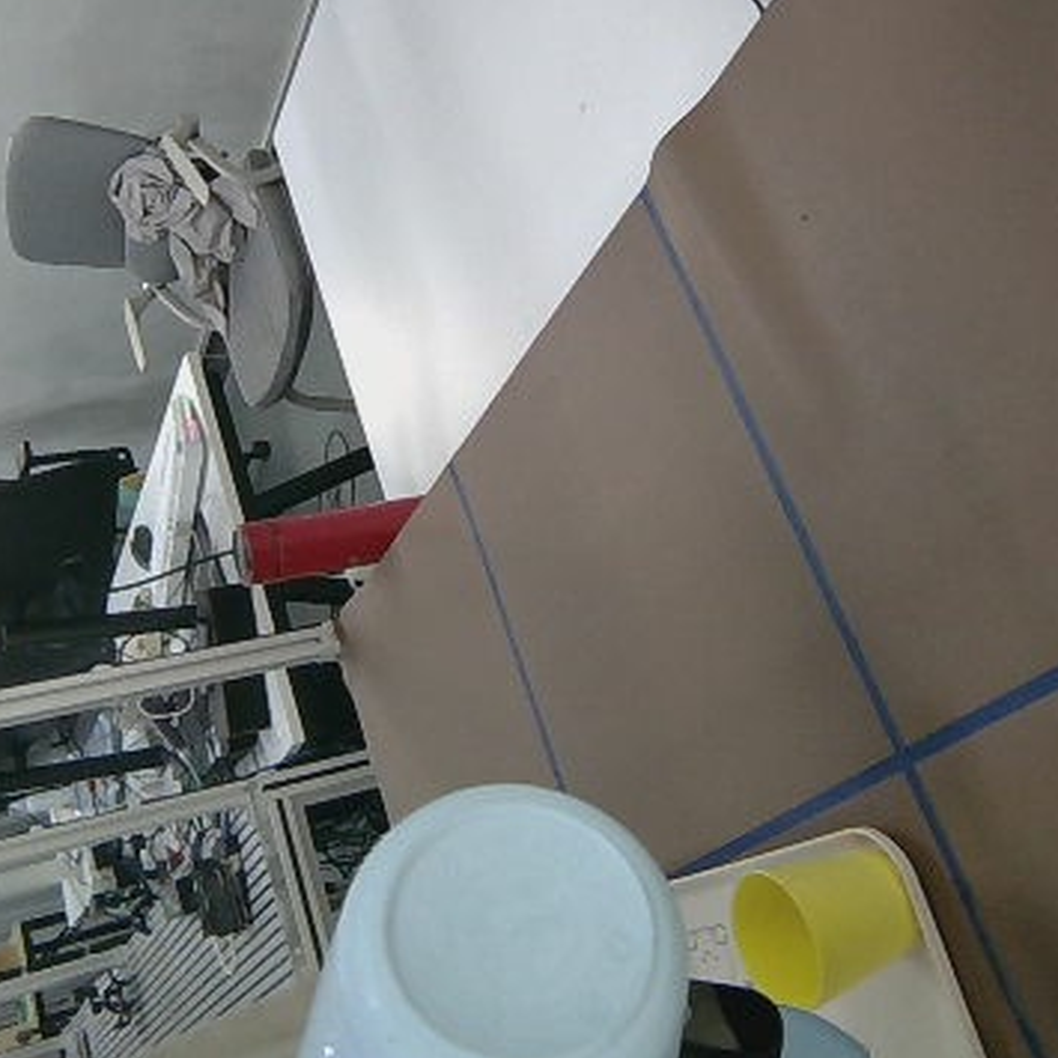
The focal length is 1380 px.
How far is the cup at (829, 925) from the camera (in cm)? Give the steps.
True size ≈ 9.9 cm
Endpoints: (739, 953), (910, 901)
Apparent size = √((910 − 739)² + (953 − 901)²) = 179 px
Distance from the camera = focal length × true size / apparent size = 1380 × 9.9 / 179 = 76.3 cm
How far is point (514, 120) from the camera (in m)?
1.290
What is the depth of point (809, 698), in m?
0.835
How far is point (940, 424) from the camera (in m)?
0.721
